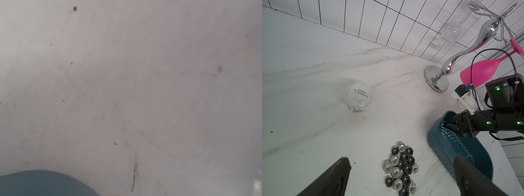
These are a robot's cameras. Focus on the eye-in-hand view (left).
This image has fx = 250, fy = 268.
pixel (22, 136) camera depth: 11 centimeters
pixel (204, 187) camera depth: 14 centimeters
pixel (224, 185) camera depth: 14 centimeters
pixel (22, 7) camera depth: 11 centimeters
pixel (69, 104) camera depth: 12 centimeters
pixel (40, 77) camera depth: 11 centimeters
